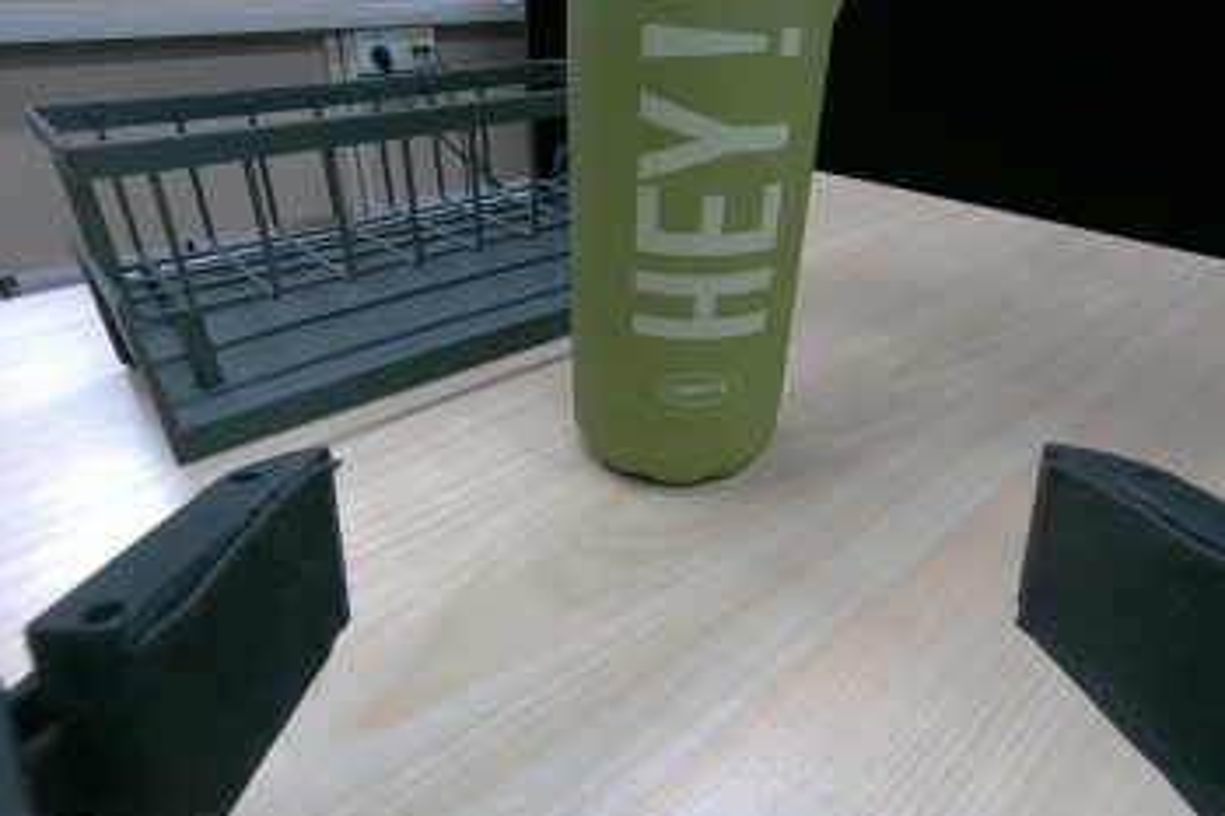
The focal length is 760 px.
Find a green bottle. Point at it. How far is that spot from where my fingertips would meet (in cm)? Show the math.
Where the fingertips would meet: pixel (687, 471), depth ≈ 11.4 cm
Green bottle: pixel (691, 71), depth ≈ 18.0 cm
Forward = object depth - fingertip depth = 18.0 - 11.4 = 6.6 cm
Right of the fingertips ≈ 0.7 cm
Down from the fingertips ≈ -9.0 cm
Total distance = √(forward² + right² + down²) = √(6.6² + 0.7² + (-9.0)²) = 11.2 cm
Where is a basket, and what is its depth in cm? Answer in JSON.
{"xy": [320, 253], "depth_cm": 33.2}
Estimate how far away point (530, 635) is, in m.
0.192
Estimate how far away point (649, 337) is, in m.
0.217
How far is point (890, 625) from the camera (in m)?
0.196
